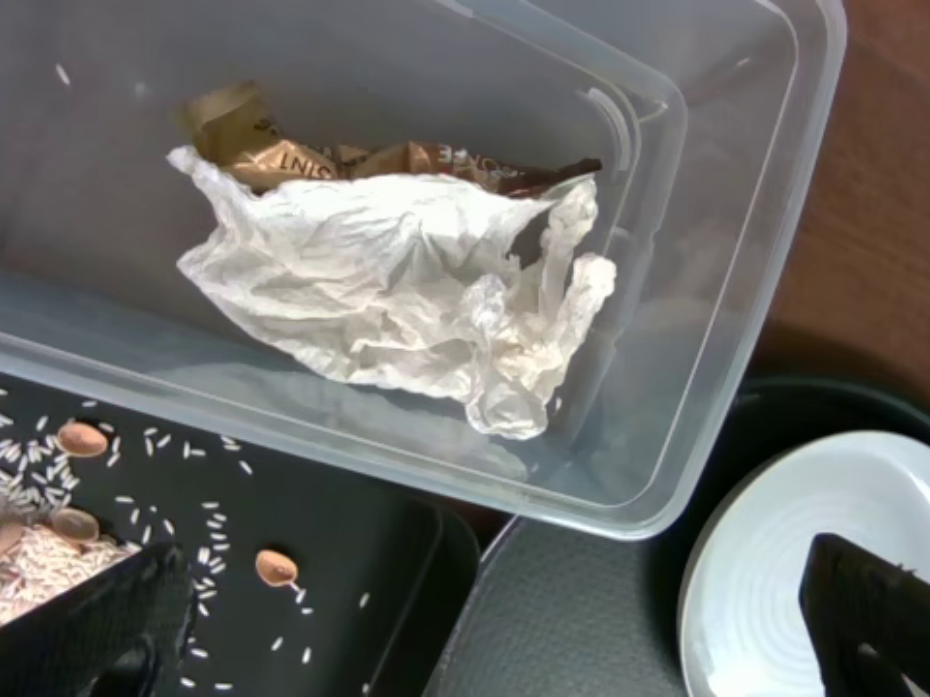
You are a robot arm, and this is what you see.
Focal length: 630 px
<question>How far is the plate near (865, 484) displaced sideways from the gripper fingers?</question>
<answer>Best guess: 7.6 inches to the right.</answer>
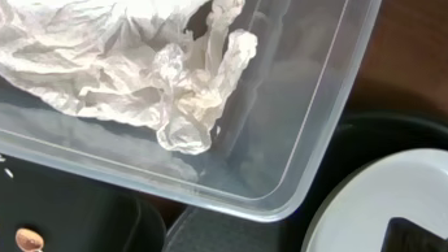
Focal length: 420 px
<question>How far is the plate near (423, 185) displaced sideways from the gripper fingers?</question>
<answer>Best guess: 7.6 inches to the right.</answer>
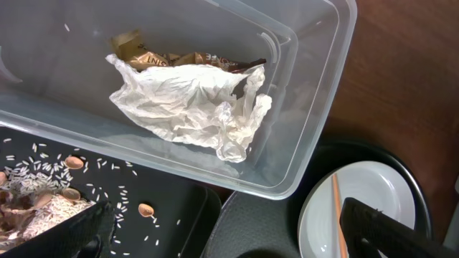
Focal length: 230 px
<question>How far is the plate near (371, 183) displaced sideways from the gripper fingers?</question>
<answer>Best guess: 8.1 inches to the right.</answer>
